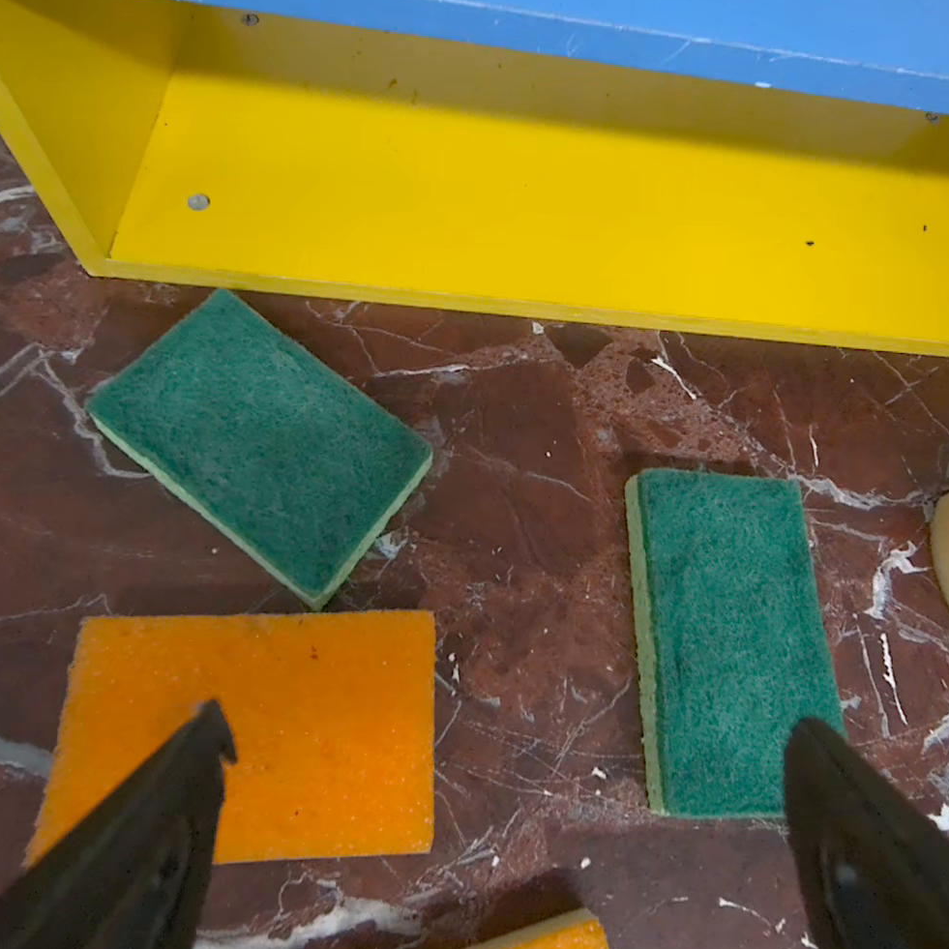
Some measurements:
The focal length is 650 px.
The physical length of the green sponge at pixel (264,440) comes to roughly 11.8 cm.
